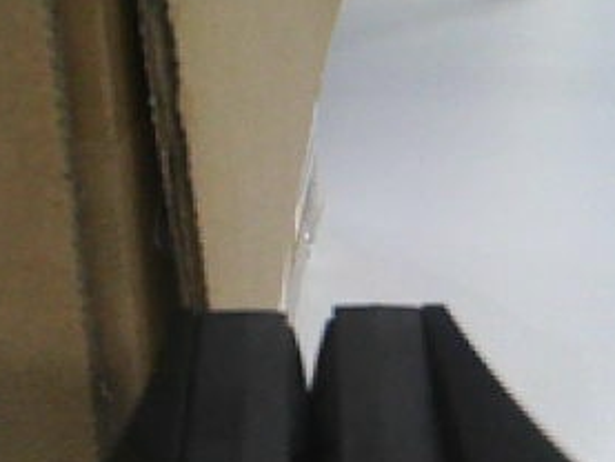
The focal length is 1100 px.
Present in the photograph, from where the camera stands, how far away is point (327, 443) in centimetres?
9.0

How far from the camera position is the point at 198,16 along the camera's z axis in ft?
0.483

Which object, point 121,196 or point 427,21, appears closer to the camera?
point 121,196

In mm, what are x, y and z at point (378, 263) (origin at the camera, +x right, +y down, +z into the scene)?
(27, 12, 428)

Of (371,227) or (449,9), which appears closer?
(371,227)

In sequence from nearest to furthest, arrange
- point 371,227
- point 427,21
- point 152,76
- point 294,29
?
point 152,76
point 294,29
point 371,227
point 427,21

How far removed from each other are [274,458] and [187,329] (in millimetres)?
22

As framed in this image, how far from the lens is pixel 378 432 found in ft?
0.295

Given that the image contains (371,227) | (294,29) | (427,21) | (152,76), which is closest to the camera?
(152,76)

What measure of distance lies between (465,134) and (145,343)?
37.7 cm

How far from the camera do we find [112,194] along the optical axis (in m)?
0.138

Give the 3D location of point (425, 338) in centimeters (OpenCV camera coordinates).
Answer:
(1.1, 1.0, 10.2)

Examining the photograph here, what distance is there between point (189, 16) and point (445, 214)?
32.1 centimetres

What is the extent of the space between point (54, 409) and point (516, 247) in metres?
0.300

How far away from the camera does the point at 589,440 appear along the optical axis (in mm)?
348

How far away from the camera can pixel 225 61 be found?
16.8 centimetres

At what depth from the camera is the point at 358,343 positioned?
0.101 metres

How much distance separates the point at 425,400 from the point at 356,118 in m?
0.441

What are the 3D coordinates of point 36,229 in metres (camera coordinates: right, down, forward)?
(-0.034, 0.000, 0.141)

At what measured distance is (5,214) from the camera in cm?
14.0

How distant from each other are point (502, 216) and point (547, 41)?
0.186 meters

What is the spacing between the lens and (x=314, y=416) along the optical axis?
0.313ft
